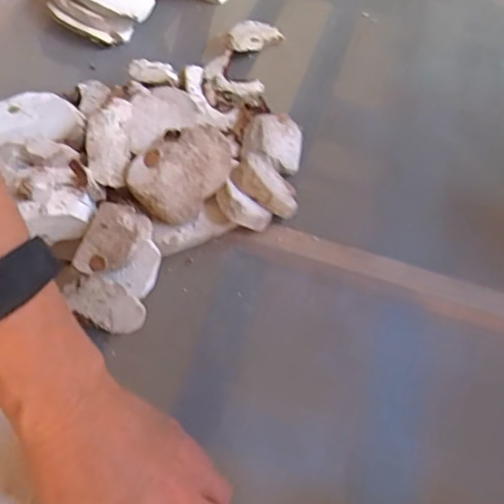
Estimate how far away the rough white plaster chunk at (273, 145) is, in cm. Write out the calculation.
Edges: (282, 115), (282, 174)
True size ≈ 5.6 cm
Size in pixels = 174 - 115 = 59 px
Focal length ≈ 540 px
Distance from the camera = focal length * true size / size in pixels = 540 * 5.6 / 59 = 51.3 cm
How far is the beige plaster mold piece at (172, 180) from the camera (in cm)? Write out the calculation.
Edges: (144, 209), (221, 132)
True size ≈ 8.6 cm
Size in pixels = sqrt((221 - 144)^2 + (209 - 132)^2) = 109 px
Distance from the camera = focal length * true size / size in pixels = 540 * 8.6 / 109 = 42.6 cm
